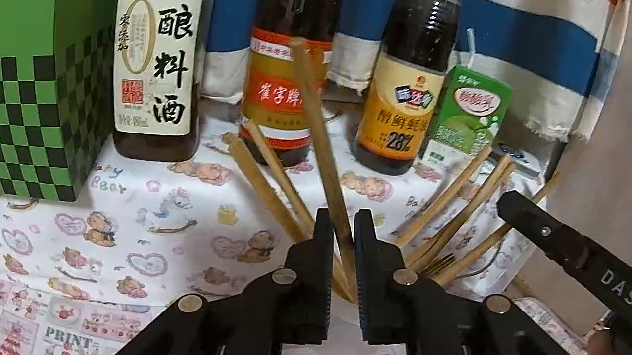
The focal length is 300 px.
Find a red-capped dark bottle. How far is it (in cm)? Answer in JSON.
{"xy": [302, 17], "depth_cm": 19.3}
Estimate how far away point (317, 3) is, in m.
0.194
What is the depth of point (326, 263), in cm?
8.7
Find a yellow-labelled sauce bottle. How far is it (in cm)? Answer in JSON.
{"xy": [416, 66], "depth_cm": 22.9}
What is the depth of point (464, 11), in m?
0.272
